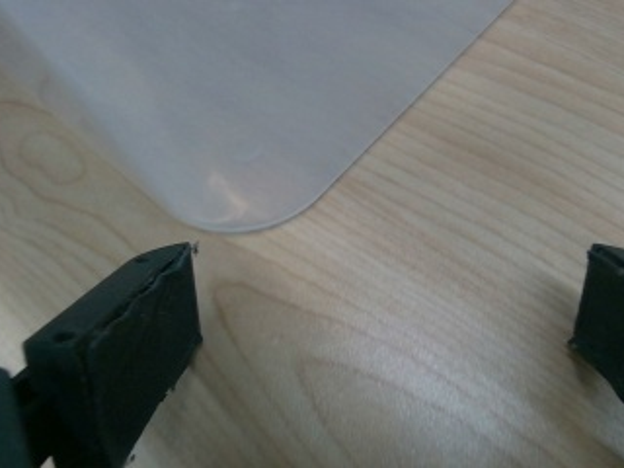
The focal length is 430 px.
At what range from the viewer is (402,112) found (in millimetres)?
127

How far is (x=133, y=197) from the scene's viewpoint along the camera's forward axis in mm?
121

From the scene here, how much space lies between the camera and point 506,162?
0.116m

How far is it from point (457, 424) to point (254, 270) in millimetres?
59

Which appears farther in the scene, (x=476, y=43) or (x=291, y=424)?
(x=476, y=43)

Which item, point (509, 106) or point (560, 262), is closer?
point (560, 262)

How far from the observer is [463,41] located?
0.453 ft

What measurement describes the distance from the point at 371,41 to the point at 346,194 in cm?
6.0

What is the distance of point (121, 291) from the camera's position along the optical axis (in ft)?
0.226

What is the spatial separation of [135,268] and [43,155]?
0.077 m

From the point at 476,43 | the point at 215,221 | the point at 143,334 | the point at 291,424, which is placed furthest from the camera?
the point at 476,43

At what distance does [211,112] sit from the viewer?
13.3 cm

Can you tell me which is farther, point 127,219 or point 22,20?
point 22,20

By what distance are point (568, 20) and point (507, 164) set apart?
0.228ft

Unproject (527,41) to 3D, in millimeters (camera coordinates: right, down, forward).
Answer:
(73, -65, 137)

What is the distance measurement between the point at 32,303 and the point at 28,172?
41mm

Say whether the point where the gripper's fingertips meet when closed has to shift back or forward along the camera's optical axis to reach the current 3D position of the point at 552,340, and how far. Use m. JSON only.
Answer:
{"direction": "back", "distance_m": 0.018}

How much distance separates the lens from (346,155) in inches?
4.80

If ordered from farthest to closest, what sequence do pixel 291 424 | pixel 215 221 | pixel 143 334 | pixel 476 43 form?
pixel 476 43
pixel 215 221
pixel 291 424
pixel 143 334

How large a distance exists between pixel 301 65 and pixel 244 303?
8.0 cm

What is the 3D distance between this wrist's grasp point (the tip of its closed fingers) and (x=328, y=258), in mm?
15

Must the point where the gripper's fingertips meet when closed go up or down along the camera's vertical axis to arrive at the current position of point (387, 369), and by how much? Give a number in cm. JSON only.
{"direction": "down", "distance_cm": 2.4}

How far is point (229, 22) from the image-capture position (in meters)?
0.149

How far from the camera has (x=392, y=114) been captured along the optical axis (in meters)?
0.127

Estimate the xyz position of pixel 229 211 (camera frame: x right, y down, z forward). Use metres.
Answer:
(-0.022, -0.006, 0.116)

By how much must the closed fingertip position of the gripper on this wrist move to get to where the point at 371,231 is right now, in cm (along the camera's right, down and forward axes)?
(-0.3, -0.7, -0.1)

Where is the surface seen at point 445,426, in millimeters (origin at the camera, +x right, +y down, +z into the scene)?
(28, 41, 88)
